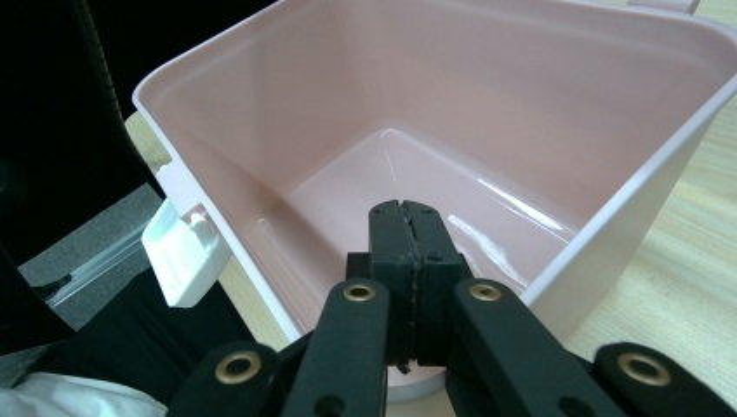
Measured in 3D, the distance from the point at [113, 167] to the point at [379, 125] is 1118mm.
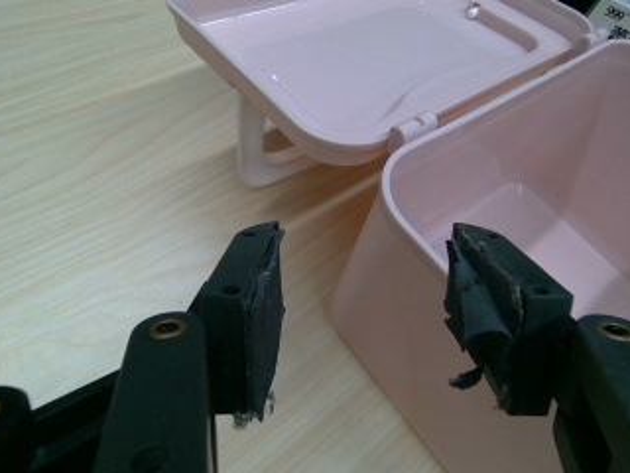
Measured in 3D, the distance from the point at [294, 207] to the point at [67, 196] is 143mm.
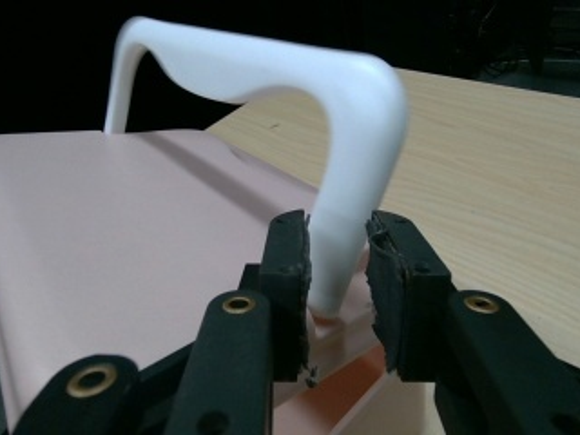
Measured in 3D, the distance from the point at [274, 100] to the point at [133, 278] is 552mm.
